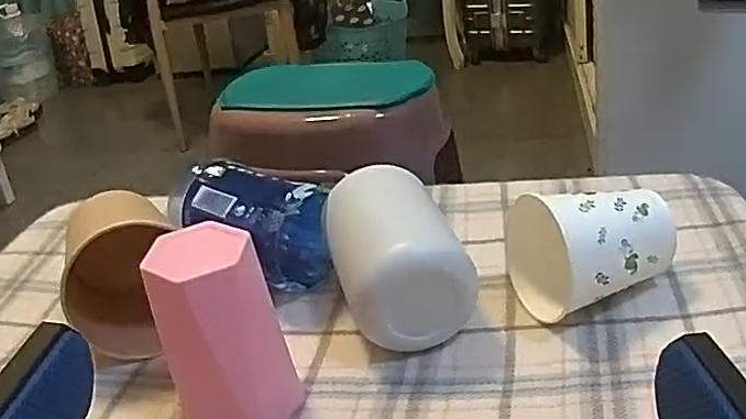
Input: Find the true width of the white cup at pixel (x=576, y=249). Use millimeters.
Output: 58 millimeters
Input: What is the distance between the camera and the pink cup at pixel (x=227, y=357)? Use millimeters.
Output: 287 millimeters
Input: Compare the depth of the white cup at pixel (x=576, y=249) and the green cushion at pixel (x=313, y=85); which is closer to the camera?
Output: The white cup
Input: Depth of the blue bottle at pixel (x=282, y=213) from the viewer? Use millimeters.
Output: 389 millimeters
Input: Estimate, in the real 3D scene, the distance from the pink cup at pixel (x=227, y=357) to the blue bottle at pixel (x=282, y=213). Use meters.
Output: 0.117 meters
